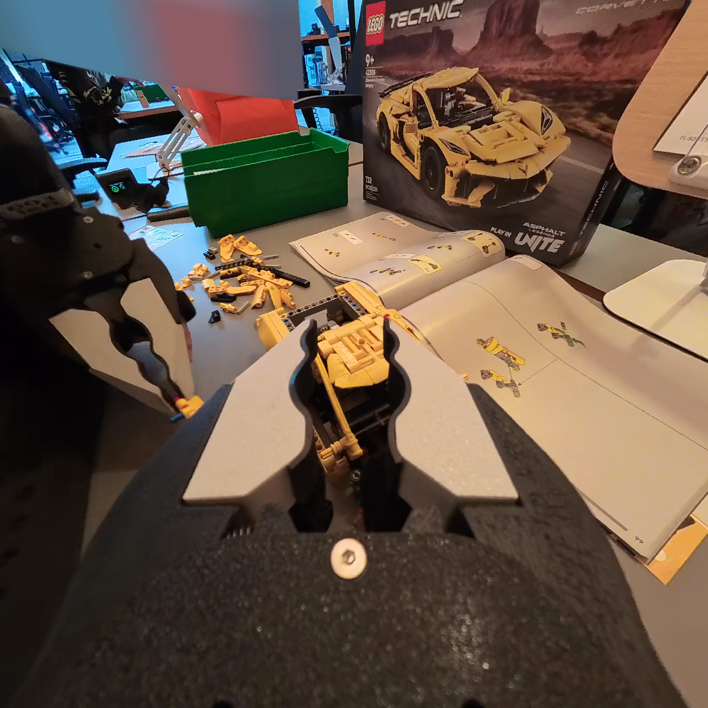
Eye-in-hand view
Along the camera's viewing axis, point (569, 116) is 299 mm out.
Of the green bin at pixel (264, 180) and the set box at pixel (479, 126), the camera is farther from the green bin.
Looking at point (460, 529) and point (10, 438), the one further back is point (10, 438).
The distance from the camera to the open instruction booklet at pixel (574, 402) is 238 mm.
